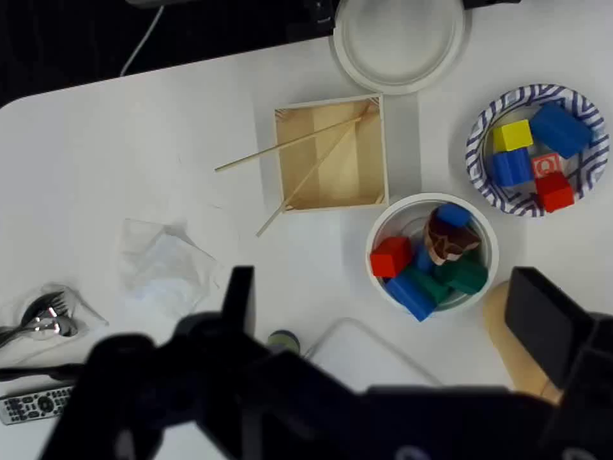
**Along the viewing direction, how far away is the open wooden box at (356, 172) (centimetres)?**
Maybe 61.5 cm.

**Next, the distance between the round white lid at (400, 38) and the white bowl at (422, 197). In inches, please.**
Roughly 7.7 in in a straight line.

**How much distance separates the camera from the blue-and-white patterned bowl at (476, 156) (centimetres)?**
Depth: 56.9 cm.

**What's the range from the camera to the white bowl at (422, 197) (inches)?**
It's about 21.6 in away.

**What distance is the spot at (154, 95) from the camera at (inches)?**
That's 25.3 in.

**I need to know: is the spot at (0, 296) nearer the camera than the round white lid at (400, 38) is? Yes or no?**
No

